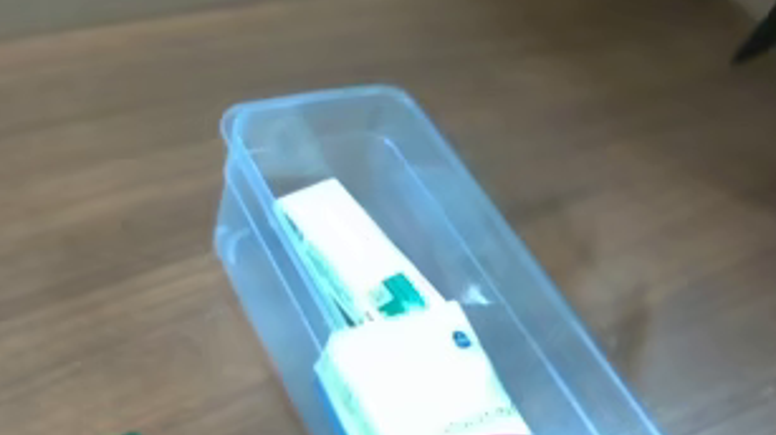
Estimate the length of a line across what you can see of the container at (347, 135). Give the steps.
True span ~ 15.5 cm
Opposite edges: (308, 434), (557, 294)
Span in the image = sqrt((557 - 308)**2 + (434 - 294)**2) = 286 px
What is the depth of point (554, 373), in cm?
44.7
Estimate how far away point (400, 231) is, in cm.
54.6
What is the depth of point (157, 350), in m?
0.480
